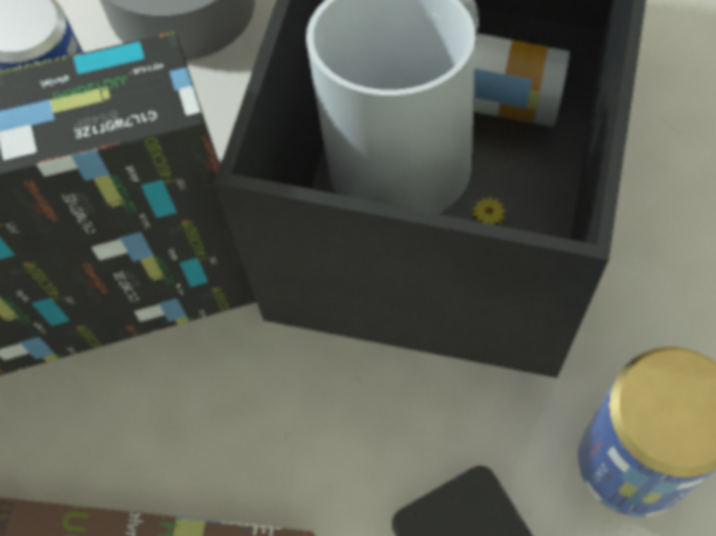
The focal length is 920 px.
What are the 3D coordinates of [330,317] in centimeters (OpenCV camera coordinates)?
(-1.7, 3.2, 59.7)

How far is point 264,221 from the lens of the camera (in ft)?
1.64

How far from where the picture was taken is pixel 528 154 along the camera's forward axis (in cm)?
67.6

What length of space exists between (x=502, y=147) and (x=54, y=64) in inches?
12.68

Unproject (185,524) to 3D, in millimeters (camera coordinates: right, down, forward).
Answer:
(-101, 151, 548)

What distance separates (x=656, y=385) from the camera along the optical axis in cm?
47.9

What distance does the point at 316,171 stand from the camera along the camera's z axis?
0.68m

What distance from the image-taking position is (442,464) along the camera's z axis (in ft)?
1.89

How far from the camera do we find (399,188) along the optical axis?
541mm

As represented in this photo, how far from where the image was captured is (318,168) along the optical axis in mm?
677

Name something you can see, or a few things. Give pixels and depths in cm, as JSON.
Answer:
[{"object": "can", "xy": [661, 431], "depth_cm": 46.7}]

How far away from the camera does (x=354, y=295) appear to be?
1.828 feet
